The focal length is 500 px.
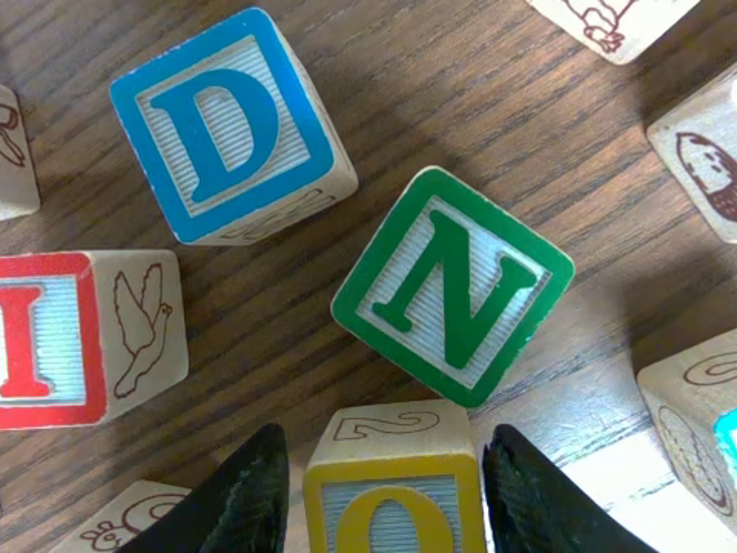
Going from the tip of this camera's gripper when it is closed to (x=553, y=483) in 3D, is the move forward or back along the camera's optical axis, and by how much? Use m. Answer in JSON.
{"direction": "back", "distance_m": 0.026}

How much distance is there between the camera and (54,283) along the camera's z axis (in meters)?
0.085

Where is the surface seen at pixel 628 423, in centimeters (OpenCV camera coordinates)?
(5.6, 3.2, 10.6)

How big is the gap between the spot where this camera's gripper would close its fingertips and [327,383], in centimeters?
2.3

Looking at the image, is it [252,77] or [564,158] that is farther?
[564,158]

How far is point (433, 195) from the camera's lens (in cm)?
7.8

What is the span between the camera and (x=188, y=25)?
0.112m

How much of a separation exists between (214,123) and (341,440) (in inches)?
2.31

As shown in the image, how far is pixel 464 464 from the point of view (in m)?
0.078

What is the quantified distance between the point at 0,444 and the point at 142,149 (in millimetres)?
89

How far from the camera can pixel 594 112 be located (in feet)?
0.340

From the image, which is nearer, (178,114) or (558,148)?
(178,114)

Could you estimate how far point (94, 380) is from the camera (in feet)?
0.281

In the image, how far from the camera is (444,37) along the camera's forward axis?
0.106m

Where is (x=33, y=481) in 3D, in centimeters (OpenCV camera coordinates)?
(-8.1, 4.9, 12.1)

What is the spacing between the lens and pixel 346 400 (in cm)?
11.2

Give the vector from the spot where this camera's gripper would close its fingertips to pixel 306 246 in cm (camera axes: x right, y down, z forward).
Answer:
(-1.6, -4.0, 1.6)

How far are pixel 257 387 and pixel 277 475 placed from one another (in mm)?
29

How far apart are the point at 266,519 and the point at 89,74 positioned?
10.3 centimetres

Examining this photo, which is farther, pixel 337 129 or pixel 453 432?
pixel 337 129

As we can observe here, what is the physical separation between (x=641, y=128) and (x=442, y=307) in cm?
6.3

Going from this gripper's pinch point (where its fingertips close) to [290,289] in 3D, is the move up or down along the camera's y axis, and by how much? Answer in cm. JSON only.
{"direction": "up", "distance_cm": 3.1}

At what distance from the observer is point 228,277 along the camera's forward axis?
11.3 centimetres

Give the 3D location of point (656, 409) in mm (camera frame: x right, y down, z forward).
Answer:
(59, 27, 100)
